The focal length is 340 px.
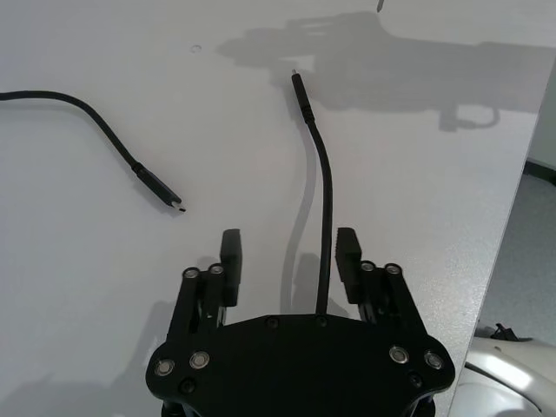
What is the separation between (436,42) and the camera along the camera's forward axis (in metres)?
0.266

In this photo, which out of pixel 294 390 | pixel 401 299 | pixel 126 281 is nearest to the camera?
pixel 294 390

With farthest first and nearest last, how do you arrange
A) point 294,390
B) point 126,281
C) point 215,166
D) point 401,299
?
point 215,166
point 126,281
point 401,299
point 294,390

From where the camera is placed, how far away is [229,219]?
18.9 cm

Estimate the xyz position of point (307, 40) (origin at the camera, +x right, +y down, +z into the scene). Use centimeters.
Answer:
(2.3, -13.2, 26.4)

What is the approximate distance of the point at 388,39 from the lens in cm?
26.7

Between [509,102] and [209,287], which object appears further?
[509,102]

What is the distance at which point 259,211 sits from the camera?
0.193 metres

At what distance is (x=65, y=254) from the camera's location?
17.1 cm

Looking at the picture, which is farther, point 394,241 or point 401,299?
point 394,241

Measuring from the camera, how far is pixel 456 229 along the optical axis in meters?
0.192

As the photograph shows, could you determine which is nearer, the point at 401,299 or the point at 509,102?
the point at 401,299

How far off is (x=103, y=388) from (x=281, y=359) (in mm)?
94

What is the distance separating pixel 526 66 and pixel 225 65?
22.4cm

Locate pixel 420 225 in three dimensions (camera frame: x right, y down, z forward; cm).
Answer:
(8.1, 0.9, 19.3)

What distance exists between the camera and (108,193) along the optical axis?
189mm

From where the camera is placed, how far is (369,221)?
0.632 feet

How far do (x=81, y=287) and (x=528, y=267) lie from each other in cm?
129.3

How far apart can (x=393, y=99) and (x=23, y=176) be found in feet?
0.768

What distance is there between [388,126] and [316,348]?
167 millimetres

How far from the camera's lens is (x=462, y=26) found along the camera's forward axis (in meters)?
0.275

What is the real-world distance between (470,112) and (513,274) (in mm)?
1071

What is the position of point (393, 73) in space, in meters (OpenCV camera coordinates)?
(0.085, -0.100, 0.248)
